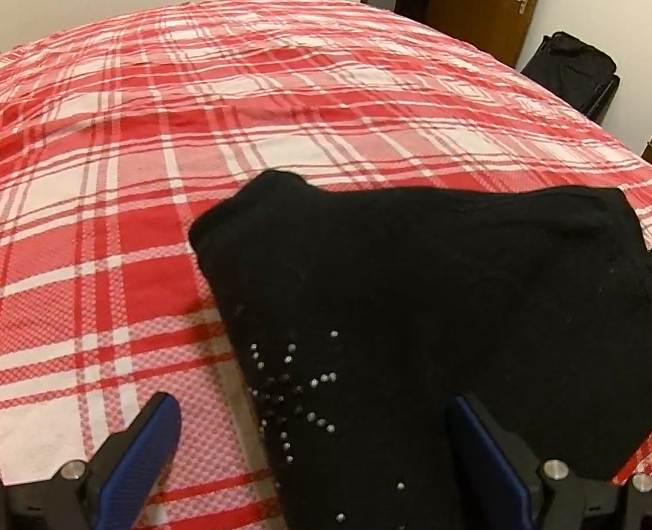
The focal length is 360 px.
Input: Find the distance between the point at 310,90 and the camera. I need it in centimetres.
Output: I'd estimate 33.5 centimetres.
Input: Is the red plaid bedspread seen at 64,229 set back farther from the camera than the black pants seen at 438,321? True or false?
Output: True.
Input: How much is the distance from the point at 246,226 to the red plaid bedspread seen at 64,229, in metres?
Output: They're about 0.123 metres apart.
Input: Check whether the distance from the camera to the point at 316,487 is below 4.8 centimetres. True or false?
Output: False.
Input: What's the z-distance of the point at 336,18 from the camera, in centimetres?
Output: About 76.8 centimetres.
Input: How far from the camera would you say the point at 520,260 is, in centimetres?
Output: The depth is 13.4 centimetres.
